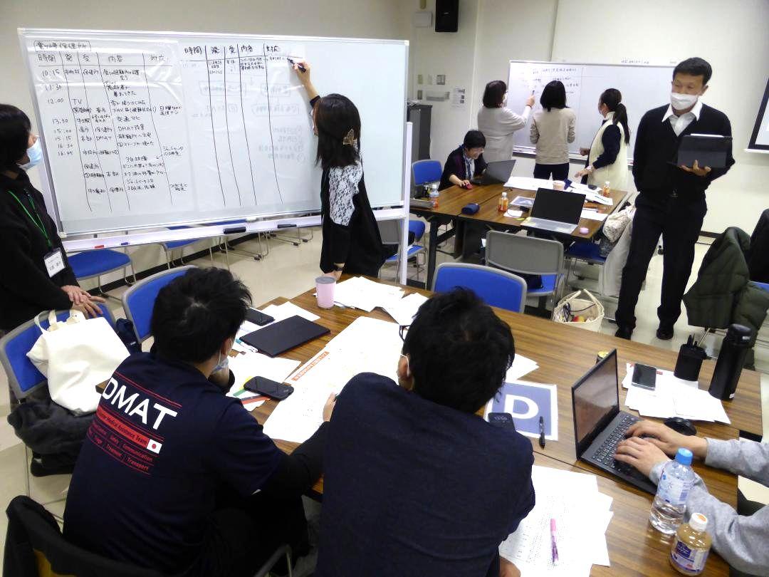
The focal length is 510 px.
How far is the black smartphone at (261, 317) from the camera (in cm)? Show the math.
Edge pixels: (247, 311), (273, 321)
Actual span across the view ≈ 11.9 cm
Span in the image = √((273 - 247)² + (321 - 311)²) = 28 px
Depth = focal length · actual span / span in the image = 510 · 11.9 / 28 = 216.8 cm
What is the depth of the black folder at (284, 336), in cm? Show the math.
Edge pixels: (239, 339), (329, 330)
Actual span across the view ≈ 35.2 cm
Span in the image = √((329 - 239)² + (339 - 330)²) = 90 px
Depth = focal length · actual span / span in the image = 510 · 35.2 / 90 = 199.5 cm
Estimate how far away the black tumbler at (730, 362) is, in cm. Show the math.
Edge pixels: (743, 325), (717, 398)
Actual span across the view ≈ 25.0 cm
Span in the image = √((743 - 717)² + (398 - 325)²) = 77 px
Depth = focal length · actual span / span in the image = 510 · 25.0 / 77 = 165.6 cm
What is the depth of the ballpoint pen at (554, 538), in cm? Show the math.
Edge pixels: (553, 518), (555, 563)
Actual span across the view ≈ 10.4 cm
Span in the image = √((555 - 553)² + (563 - 518)²) = 45 px
Depth = focal length · actual span / span in the image = 510 · 10.4 / 45 = 117.9 cm
